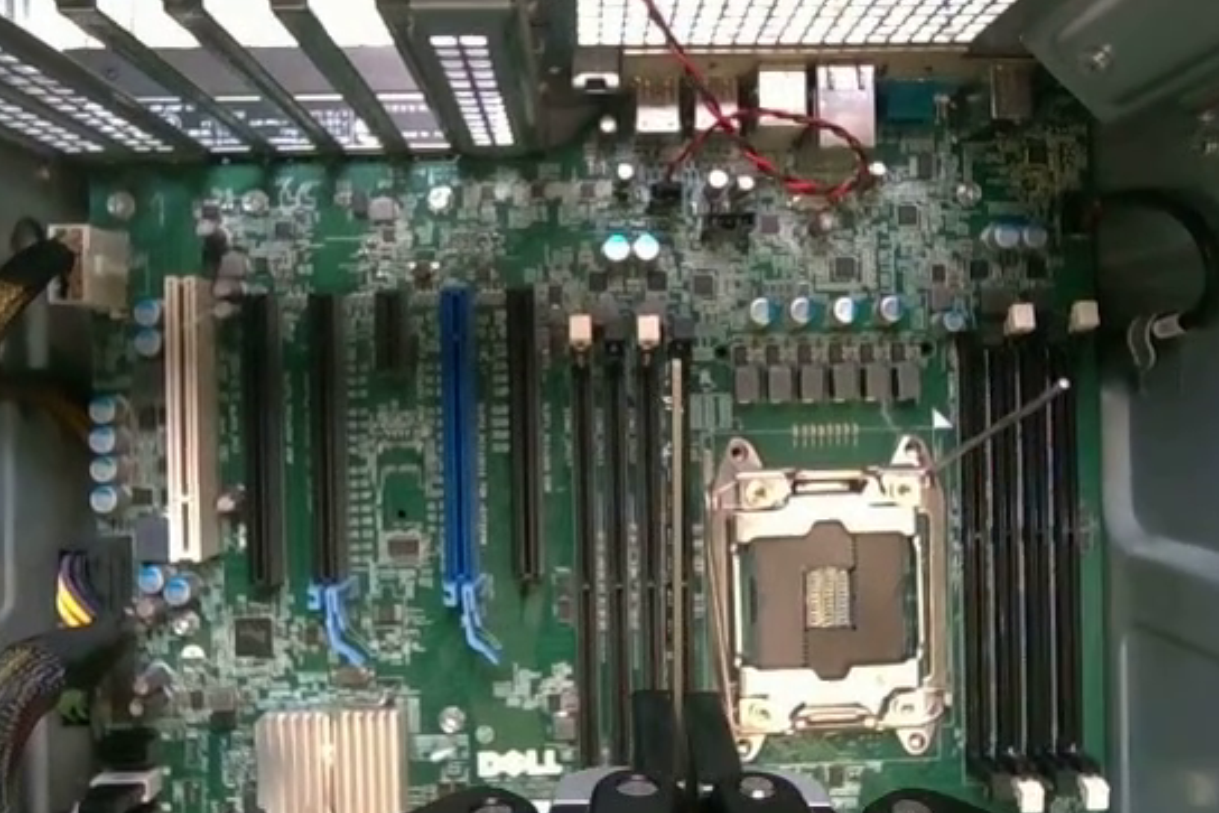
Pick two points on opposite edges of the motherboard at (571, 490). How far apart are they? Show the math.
True size ≈ 32.1 cm
Opposite edges: (96, 518), (1096, 460)
Apparent size = sqrt((1096 - 96)^2 + (518 - 460)^2) = 1002 px
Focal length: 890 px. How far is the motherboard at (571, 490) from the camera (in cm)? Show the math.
Depth = focal length * true size / apparent size = 890 * 32.1 / 1002 = 28.5 cm
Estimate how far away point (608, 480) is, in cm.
28.0
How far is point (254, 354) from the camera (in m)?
0.273
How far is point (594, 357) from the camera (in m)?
0.278
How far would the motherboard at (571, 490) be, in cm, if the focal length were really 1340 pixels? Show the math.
Depth = focal length * true size / apparent size = 1340 * 32.1 / 1002 = 42.9 cm
